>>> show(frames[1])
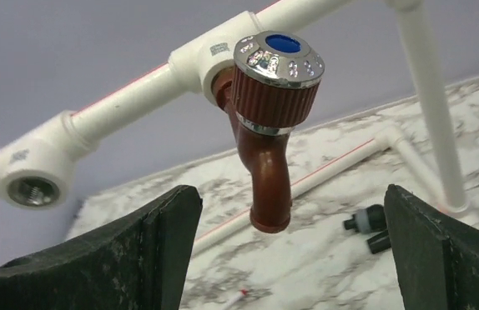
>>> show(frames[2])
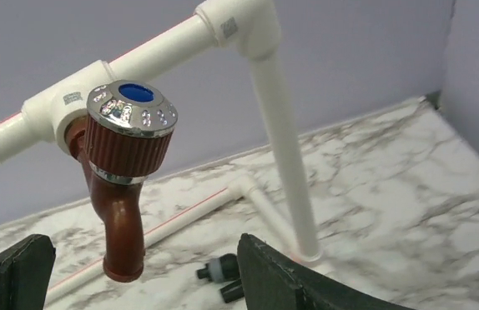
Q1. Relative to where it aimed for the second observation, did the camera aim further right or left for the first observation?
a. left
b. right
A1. a

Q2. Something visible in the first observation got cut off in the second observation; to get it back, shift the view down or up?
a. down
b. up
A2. a

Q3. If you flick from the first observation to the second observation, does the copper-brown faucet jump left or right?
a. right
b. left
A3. b

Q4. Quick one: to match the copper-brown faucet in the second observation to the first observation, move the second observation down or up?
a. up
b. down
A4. a

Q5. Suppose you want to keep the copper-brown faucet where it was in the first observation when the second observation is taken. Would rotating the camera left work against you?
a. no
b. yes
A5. a

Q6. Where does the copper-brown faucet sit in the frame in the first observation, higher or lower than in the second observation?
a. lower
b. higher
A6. b

